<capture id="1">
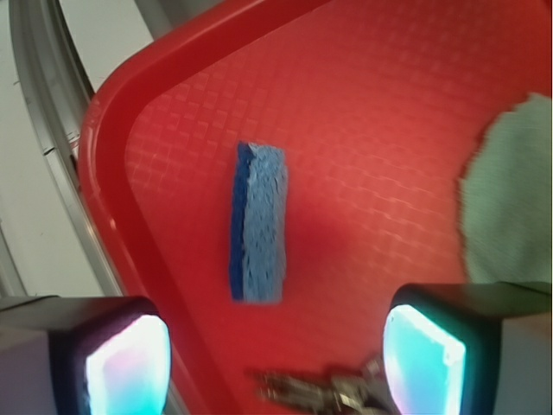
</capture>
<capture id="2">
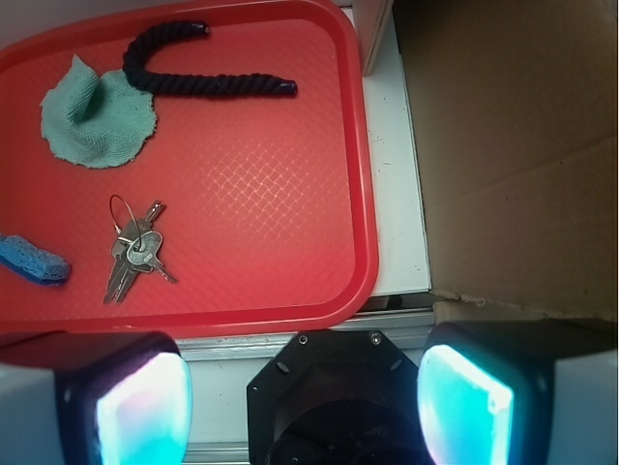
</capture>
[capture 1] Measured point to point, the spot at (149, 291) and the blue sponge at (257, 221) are 69mm apart.
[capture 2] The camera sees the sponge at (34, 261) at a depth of 259mm.
